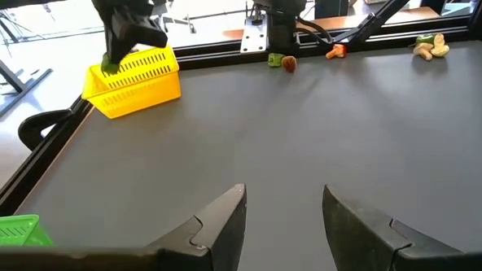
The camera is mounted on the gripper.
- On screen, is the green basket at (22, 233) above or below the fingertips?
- Below
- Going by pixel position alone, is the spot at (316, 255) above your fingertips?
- No
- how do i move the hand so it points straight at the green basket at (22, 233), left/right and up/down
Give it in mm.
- Left 250 mm and down 112 mm
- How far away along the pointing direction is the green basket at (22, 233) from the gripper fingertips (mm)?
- 118 mm
